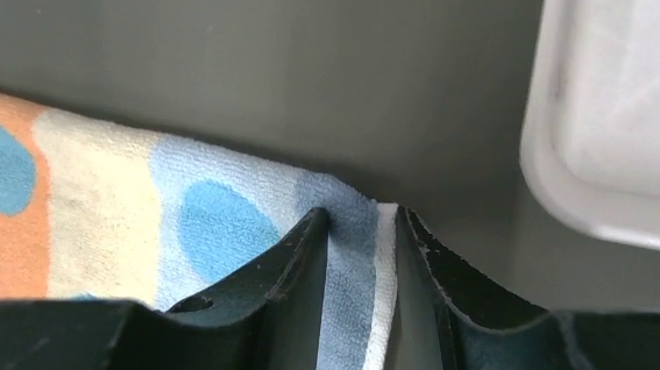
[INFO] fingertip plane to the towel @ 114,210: 2.3 cm
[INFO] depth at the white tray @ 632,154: 12.0 cm
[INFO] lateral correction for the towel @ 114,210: Left
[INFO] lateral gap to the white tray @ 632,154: 7.3 cm right
